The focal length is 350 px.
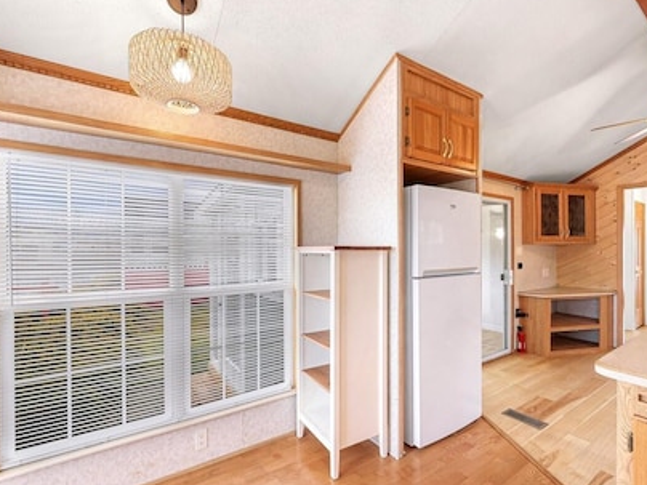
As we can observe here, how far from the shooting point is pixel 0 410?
1.79 metres

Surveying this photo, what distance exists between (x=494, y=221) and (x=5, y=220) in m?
4.38

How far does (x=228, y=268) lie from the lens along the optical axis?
2.34m

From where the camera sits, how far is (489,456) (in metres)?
2.05

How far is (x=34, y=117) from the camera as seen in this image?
1.78 meters

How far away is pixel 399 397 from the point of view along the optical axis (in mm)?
2153

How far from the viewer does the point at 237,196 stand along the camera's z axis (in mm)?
2372

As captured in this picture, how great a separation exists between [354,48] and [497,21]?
2.86 feet

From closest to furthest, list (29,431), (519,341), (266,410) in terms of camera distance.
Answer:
(29,431) → (266,410) → (519,341)

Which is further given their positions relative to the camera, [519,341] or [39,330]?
[519,341]

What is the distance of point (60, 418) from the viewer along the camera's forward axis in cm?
189

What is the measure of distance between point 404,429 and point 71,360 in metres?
1.99

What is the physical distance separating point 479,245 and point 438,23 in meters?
1.47

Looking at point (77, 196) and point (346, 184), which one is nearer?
point (77, 196)

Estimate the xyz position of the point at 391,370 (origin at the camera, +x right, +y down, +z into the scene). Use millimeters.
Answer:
(472, 852, 2192)

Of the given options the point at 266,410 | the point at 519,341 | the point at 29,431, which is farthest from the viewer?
the point at 519,341

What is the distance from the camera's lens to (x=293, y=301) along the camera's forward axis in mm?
2534

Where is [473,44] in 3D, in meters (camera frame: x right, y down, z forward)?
(0.98, -1.25, 2.17)

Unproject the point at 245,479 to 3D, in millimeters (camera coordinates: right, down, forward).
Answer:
(-438, 1418, 2044)

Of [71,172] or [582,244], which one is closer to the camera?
[71,172]

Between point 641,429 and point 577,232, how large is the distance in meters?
4.33

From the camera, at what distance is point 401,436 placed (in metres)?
2.15

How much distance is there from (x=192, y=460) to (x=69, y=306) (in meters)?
1.15
